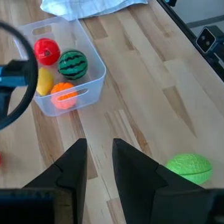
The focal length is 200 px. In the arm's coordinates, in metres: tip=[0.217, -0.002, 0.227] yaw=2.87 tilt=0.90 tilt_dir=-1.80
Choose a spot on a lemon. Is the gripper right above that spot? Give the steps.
Lemon: pixel (45, 80)
Spot straight below the gripper: (101, 207)
Offset right in the picture ≈ -0.100 m
Offset up in the picture ≈ 0.224 m
Picture right, in the arm's axes = (cos(yaw), sin(yaw)) = (cos(2.87), sin(2.87)) = (-0.963, 0.268)
Picture up, in the arm's axes = (-sin(yaw), cos(yaw)) = (-0.268, -0.963)
Move = offset right · picture right + offset up · picture up = -0.100 · (-0.963, 0.268) + 0.224 · (-0.268, -0.963) = (0.036, -0.243) m
Target = tip + move = (0.217, -0.002) + (0.036, -0.243) = (0.253, -0.245) m
Length of the move = √(0.036² + (-0.243)²) = 0.246 m
Lined up (within 0.02 m)? 0.246 ≥ 0.02, so no
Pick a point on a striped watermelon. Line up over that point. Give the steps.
Striped watermelon: pixel (72, 64)
Spot straight below the gripper: (101, 207)
Offset right in the picture ≈ -0.045 m
Offset up in the picture ≈ 0.252 m
Picture right, in the arm's axes = (cos(yaw), sin(yaw)) = (cos(2.87), sin(2.87)) = (-0.963, 0.268)
Picture up, in the arm's axes = (-sin(yaw), cos(yaw)) = (-0.268, -0.963)
Move = offset right · picture right + offset up · picture up = -0.045 · (-0.963, 0.268) + 0.252 · (-0.268, -0.963) = (-0.024, -0.255) m
Target = tip + move = (0.217, -0.002) + (-0.024, -0.255) = (0.193, -0.257) m
Length of the move = √((-0.024)² + (-0.255)²) = 0.256 m
Lined up already (within 0.02 m)? 0.256 ≥ 0.02, so no
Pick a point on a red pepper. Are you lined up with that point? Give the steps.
Red pepper: pixel (46, 51)
Spot straight below the gripper: (101, 207)
Offset right in the picture ≈ -0.104 m
Offset up in the picture ≈ 0.307 m
Picture right, in the arm's axes = (cos(yaw), sin(yaw)) = (cos(2.87), sin(2.87)) = (-0.963, 0.268)
Picture up, in the arm's axes = (-sin(yaw), cos(yaw)) = (-0.268, -0.963)
Move = offset right · picture right + offset up · picture up = -0.104 · (-0.963, 0.268) + 0.307 · (-0.268, -0.963) = (0.018, -0.324) m
Target = tip + move = (0.217, -0.002) + (0.018, -0.324) = (0.235, -0.326) m
Length of the move = √(0.018² + (-0.324)²) = 0.324 m
Lined up (within 0.02 m)? 0.324 ≥ 0.02, so no
